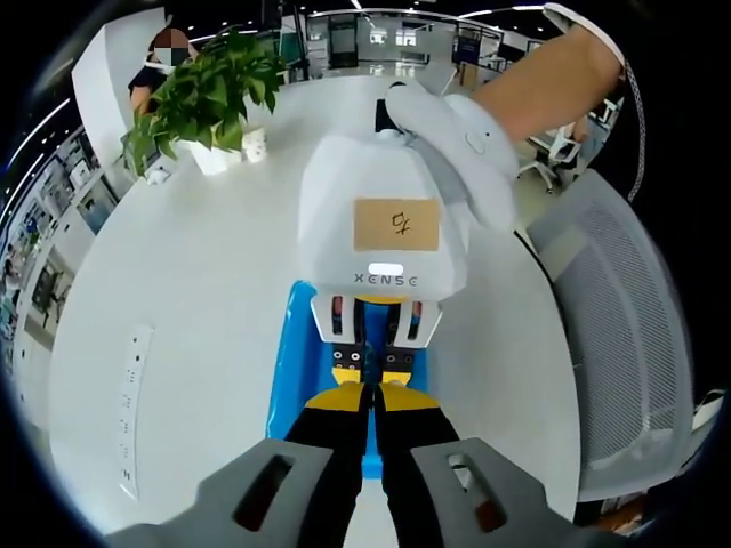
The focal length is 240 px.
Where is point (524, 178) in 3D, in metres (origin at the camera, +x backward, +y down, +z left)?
(-1.705, -0.874, -1.379)

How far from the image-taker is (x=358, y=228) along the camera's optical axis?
0.069m

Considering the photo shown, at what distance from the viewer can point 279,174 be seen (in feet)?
1.391

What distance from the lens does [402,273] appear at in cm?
7.1

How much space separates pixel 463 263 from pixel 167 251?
465 millimetres

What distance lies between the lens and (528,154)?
1857 mm

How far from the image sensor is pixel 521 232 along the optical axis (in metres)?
0.331

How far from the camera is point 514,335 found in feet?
0.785

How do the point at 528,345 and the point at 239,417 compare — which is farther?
the point at 528,345

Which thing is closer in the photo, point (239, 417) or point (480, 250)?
point (239, 417)

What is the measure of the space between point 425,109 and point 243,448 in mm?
287

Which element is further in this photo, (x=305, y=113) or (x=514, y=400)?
(x=305, y=113)

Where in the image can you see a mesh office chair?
[623, 331]

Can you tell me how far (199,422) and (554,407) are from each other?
39.9 centimetres

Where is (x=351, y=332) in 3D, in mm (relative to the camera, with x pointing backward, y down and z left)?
(-154, 37, 12)

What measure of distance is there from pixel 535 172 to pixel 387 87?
5.781 ft

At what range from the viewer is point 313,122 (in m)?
0.591

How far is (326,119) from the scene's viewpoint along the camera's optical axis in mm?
604
